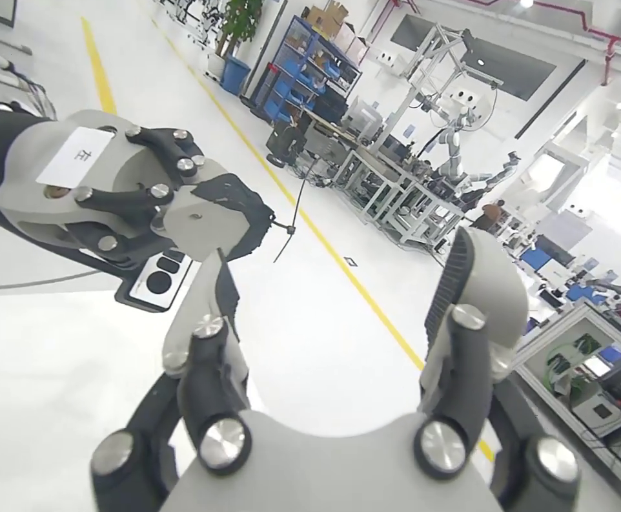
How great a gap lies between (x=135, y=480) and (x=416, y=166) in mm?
4389

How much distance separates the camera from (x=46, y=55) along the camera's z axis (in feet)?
8.42

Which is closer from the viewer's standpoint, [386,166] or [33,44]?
[33,44]

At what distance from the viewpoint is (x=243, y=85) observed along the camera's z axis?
16.865ft

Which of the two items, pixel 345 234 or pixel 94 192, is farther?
pixel 345 234

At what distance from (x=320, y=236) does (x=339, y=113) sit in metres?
2.70

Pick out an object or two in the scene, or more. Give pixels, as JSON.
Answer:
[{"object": "tie", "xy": [292, 229]}]

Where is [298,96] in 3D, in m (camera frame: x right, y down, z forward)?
(-0.184, -2.822, 4.926)

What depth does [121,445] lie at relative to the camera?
0.240ft

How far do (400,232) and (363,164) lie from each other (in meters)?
1.21

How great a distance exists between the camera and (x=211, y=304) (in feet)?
0.32

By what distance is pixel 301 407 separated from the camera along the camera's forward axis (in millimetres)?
1350

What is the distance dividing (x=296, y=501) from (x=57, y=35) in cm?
443.3

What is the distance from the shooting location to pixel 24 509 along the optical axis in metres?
0.29

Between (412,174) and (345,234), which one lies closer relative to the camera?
(345,234)

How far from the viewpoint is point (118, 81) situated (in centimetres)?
296.9

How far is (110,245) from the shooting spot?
0.488 feet

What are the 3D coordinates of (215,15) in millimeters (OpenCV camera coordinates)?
(-1823, -4731, 5568)
